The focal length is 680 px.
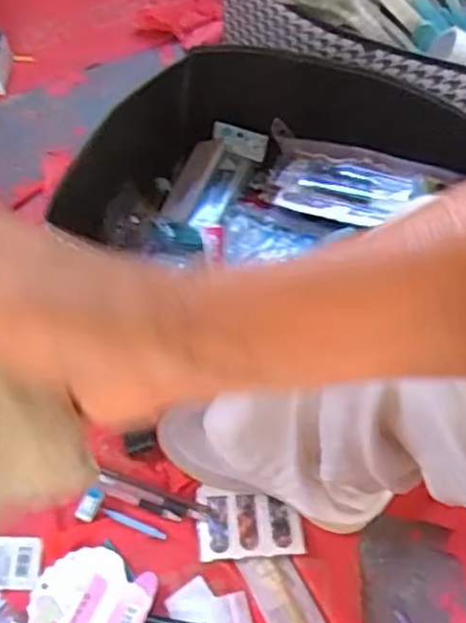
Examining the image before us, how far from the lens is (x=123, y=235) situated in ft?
2.59

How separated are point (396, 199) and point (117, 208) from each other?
12.84 inches

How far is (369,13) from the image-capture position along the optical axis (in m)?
0.83

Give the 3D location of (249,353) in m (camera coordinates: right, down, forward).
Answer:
(0.005, 0.014, 0.228)

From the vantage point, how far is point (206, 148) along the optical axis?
2.904 feet

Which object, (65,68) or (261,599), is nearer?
(261,599)

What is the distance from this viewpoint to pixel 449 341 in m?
0.26

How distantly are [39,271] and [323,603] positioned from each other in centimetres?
58.3

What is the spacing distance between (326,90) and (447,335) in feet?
2.01

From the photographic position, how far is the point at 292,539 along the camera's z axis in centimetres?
69.4

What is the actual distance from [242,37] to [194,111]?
179mm

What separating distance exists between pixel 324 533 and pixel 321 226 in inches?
13.51

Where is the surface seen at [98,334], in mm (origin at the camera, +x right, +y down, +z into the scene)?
(-39, 7, 197)

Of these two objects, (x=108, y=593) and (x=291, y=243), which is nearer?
(x=108, y=593)

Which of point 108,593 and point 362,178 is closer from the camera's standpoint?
point 108,593

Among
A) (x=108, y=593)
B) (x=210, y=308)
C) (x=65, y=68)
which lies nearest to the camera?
(x=210, y=308)

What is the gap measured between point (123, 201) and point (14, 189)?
0.602 ft

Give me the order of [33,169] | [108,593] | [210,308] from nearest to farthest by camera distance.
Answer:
[210,308], [108,593], [33,169]

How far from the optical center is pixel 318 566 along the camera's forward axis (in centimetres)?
68.8

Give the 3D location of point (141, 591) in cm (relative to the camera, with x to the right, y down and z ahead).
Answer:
(-9.1, 27.8, 66.8)

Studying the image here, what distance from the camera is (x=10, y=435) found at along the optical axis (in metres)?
0.20

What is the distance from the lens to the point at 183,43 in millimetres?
1038

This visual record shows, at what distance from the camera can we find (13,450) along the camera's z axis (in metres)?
0.20
